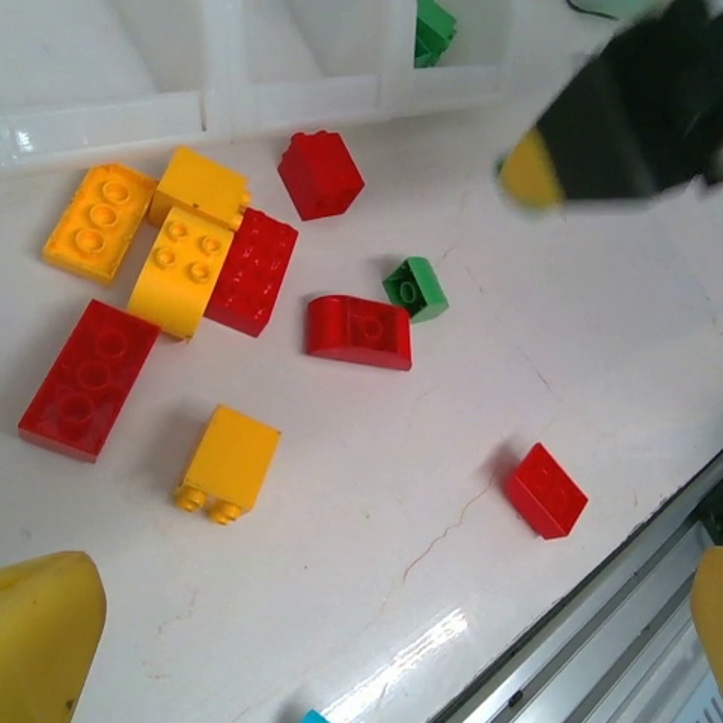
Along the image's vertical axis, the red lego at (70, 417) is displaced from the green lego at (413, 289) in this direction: down.
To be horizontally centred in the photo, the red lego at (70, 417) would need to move right.
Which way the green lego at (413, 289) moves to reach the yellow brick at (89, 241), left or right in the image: left.
